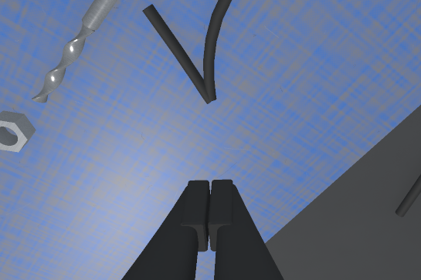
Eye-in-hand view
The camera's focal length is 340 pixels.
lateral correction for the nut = Left
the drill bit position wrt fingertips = Left 5.6 cm / up 3.9 cm / forward 7.4 cm
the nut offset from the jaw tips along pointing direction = 7.8 cm
